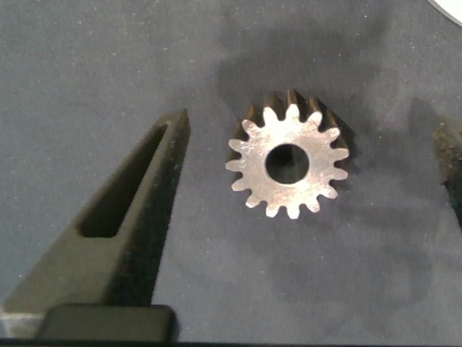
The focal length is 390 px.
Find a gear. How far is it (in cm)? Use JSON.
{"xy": [290, 148], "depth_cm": 14.9}
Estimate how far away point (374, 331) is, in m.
0.19
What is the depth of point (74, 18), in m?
0.14
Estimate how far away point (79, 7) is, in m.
0.14
